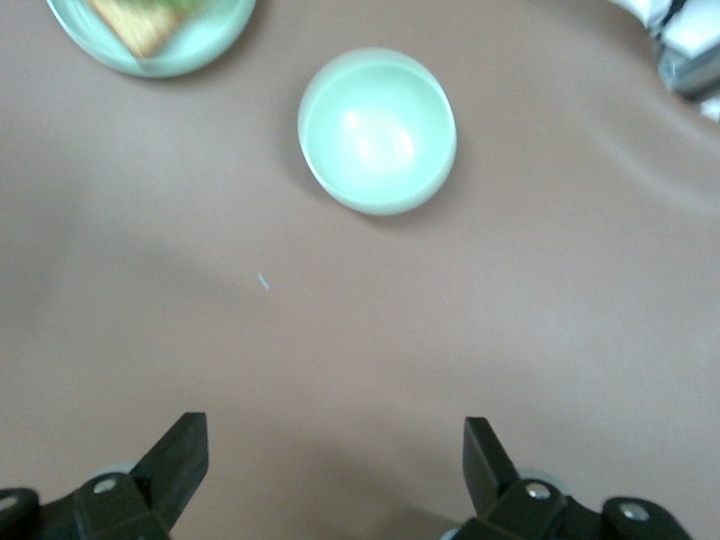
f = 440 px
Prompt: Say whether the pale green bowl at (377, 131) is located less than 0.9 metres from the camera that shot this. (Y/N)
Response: Y

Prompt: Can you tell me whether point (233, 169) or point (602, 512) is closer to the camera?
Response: Point (602, 512), it seems.

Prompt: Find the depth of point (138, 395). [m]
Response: That's 0.435 metres.

